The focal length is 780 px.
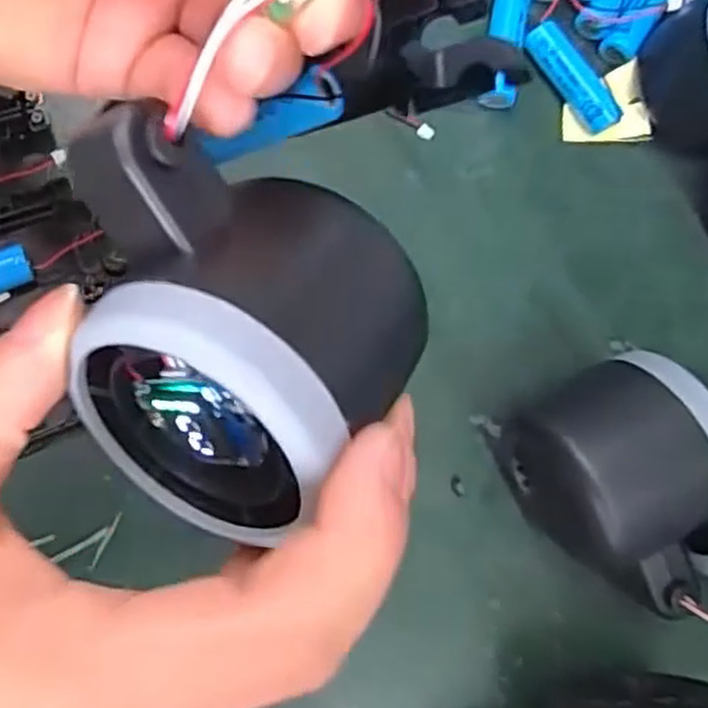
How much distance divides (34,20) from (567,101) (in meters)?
0.230

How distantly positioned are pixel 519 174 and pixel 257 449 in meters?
0.213

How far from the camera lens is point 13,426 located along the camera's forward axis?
0.452ft

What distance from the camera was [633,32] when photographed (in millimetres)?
322

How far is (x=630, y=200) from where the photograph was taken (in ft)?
1.088

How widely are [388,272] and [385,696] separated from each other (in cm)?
18.8

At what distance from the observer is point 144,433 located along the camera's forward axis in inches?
6.19

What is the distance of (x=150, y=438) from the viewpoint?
15.7 centimetres

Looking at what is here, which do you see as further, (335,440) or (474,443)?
(474,443)

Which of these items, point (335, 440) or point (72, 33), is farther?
point (72, 33)

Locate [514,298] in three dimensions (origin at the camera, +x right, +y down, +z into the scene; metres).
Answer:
(0.059, -0.024, 0.315)

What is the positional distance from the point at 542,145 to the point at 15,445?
25.2 cm

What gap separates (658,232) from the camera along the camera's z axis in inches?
13.09

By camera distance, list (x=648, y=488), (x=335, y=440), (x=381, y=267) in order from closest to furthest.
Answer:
(x=335, y=440) < (x=381, y=267) < (x=648, y=488)

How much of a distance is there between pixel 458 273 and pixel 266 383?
0.190 meters

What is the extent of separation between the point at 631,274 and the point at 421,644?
0.533ft

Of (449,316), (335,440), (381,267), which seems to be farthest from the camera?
(449,316)

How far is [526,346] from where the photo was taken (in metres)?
0.316

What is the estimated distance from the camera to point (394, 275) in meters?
0.160

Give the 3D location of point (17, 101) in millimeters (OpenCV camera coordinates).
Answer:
(-127, -96, 271)

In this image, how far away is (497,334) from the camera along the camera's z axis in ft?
1.022

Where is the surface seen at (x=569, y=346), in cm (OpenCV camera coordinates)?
(8.0, -0.5, 32.1)

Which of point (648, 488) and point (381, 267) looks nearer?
point (381, 267)
